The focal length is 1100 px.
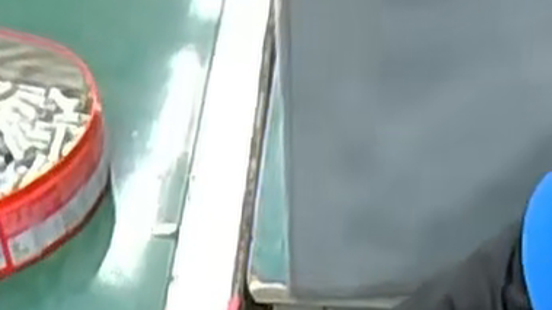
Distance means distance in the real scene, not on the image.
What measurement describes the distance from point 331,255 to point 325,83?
0.138 metres

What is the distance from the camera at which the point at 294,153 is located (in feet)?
2.154

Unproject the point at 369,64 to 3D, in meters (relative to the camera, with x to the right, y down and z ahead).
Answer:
(0.052, -0.050, 0.615)

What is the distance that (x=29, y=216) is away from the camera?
0.761 m

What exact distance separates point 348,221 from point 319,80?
113 millimetres

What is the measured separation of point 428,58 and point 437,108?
0.038m

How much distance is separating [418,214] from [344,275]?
2.81 inches

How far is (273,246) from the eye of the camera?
0.797 m

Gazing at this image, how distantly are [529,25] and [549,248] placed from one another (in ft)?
0.927

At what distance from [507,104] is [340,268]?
0.161 metres

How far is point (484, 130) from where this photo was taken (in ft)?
2.142

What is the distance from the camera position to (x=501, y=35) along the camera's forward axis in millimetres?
608

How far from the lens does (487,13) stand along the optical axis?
59.7cm

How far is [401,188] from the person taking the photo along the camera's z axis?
679 mm

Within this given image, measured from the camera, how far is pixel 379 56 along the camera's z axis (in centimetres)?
61.0

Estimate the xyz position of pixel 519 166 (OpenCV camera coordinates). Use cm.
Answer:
(14.9, 0.7, 67.4)

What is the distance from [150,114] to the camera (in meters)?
0.931

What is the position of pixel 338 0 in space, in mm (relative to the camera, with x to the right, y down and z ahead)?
(33, -80, 577)
